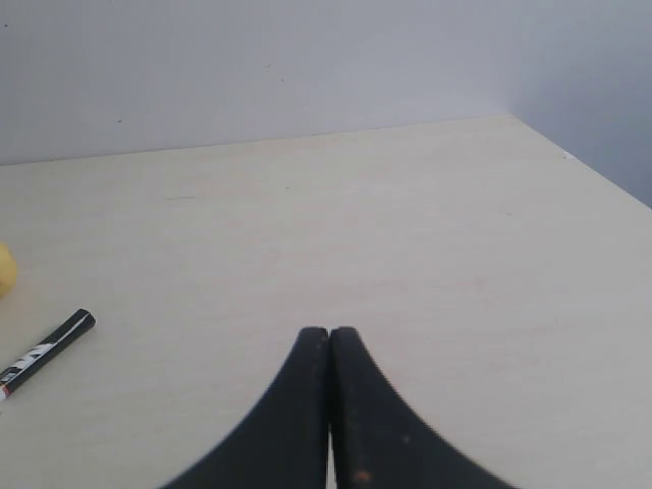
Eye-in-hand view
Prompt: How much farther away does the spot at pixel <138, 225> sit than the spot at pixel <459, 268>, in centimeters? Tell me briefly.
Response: 7.3 centimeters more distance.

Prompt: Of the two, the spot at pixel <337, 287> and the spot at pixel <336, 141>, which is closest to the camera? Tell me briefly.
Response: the spot at pixel <337, 287>

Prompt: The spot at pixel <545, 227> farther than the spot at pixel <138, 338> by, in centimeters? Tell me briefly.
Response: The spot at pixel <545, 227> is farther by 11.3 centimeters.

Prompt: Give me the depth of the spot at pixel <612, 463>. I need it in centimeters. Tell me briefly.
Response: Around 27.9 centimeters.

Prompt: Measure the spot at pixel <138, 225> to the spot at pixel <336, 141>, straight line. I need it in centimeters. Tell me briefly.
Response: Somewhere around 28.3 centimeters.

